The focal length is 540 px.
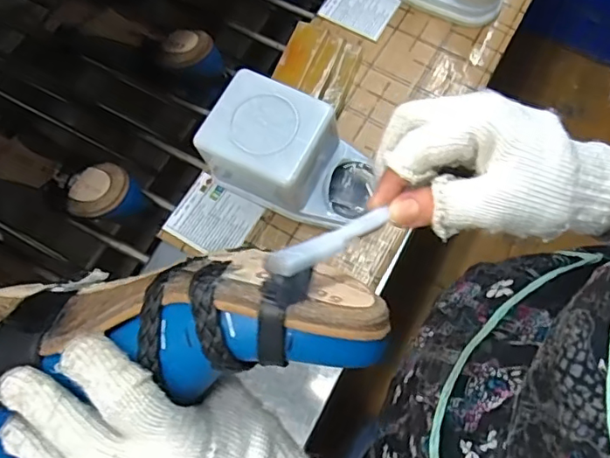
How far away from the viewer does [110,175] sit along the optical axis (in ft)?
2.025

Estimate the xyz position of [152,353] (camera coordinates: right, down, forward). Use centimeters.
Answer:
(-6.7, 5.5, 26.4)

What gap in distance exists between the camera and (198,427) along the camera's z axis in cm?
27.5

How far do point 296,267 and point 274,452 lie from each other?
12.6 centimetres

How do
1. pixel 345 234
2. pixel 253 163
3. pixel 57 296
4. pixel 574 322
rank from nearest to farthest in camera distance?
1. pixel 574 322
2. pixel 345 234
3. pixel 57 296
4. pixel 253 163

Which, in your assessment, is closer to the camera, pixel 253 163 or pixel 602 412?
pixel 602 412

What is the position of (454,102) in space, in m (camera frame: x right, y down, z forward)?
(0.083, -0.070, 0.286)

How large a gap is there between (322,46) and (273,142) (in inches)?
6.98

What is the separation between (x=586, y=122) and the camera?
5.247ft

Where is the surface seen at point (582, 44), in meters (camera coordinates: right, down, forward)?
(0.830, -0.551, 1.476)

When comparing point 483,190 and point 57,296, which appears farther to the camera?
point 57,296

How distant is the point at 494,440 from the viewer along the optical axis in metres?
0.335

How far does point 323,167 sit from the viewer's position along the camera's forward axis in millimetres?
571

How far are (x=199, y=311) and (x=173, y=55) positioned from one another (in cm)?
49.6

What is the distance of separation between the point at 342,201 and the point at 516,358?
0.269 metres

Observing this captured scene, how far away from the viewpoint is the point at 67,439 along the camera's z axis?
0.275 m

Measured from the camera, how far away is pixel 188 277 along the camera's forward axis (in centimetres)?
25.8

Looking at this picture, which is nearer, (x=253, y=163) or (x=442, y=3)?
(x=253, y=163)

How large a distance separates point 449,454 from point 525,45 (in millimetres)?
1476

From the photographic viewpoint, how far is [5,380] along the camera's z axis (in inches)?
11.36

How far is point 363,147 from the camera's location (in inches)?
24.33

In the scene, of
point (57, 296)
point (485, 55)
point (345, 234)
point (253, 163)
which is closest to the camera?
point (345, 234)

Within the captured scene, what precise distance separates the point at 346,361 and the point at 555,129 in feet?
0.527
